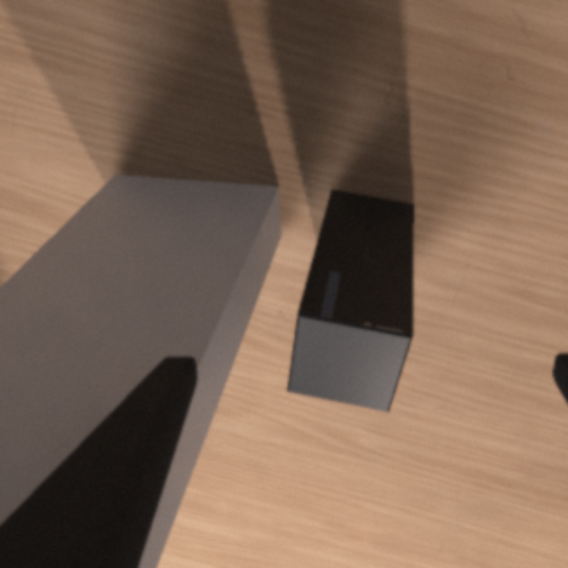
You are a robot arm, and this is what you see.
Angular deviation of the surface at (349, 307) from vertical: 0 deg
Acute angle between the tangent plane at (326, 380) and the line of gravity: 90 deg
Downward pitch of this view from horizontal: 50 deg
